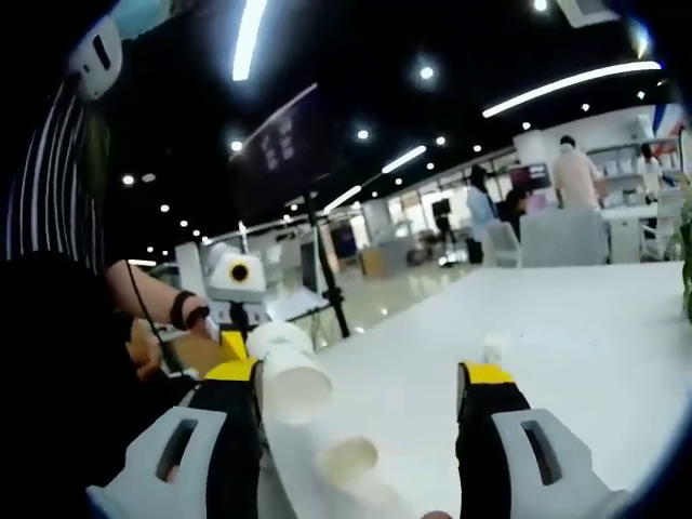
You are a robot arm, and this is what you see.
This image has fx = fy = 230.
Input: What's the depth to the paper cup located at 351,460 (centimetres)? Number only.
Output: 18.9
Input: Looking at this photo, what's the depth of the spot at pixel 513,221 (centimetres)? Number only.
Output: 188.5
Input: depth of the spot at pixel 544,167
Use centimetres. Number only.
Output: 201.3
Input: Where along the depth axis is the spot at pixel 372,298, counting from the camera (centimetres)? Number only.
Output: 409.8
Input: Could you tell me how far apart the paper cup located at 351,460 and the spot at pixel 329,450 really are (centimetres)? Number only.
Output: 3.1
